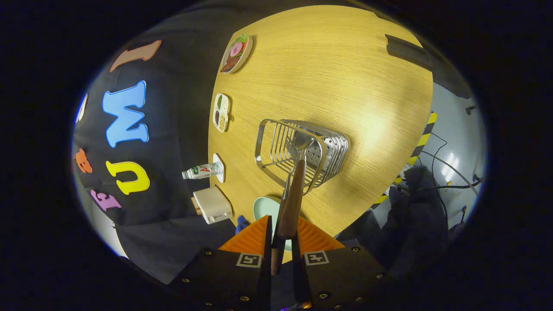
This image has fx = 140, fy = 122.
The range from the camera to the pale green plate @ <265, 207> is 37.6 centimetres.
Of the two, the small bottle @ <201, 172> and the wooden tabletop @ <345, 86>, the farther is the small bottle.
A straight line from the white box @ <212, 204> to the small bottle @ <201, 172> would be 17.7 centimetres long.
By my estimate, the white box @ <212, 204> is 55.5 centimetres from the camera.
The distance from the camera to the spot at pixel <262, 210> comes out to 39.2 centimetres.
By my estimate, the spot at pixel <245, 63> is 31.0 centimetres from the camera.
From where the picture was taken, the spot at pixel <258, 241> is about 8.9 centimetres away.
